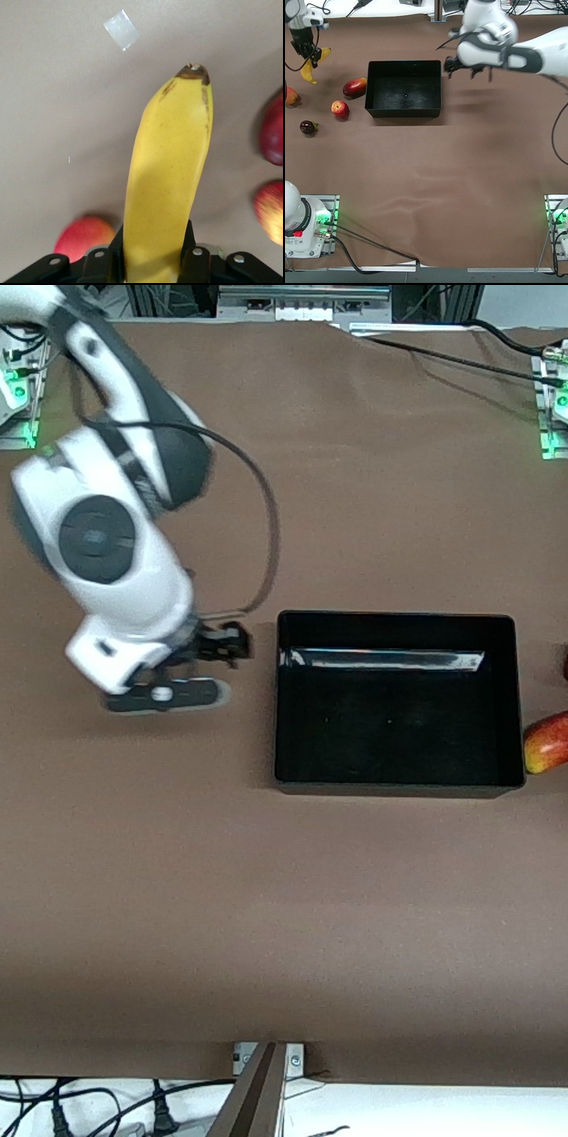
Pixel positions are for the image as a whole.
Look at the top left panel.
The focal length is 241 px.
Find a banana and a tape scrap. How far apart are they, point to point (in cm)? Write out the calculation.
Banana: at (166, 177), depth: about 11.0 cm
Tape scrap: at (122, 29), depth: about 23.4 cm
Gap across the image: about 13.5 cm
Depth gap = 23.4 - 11.0 = 12.4 cm
Distance = sqrt(gap across the image^2 + depth gap^2) = sqrt(13.5^2 + 12.4^2) = 18.3 cm
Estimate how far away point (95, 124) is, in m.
0.28
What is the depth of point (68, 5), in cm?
22.3
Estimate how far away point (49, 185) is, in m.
0.31
